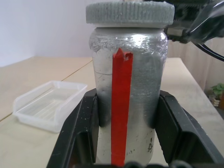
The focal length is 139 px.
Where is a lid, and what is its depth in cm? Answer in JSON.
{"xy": [130, 13], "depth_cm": 5.9}
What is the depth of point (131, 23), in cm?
6.1
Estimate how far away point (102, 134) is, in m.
0.090
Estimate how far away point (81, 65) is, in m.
0.592
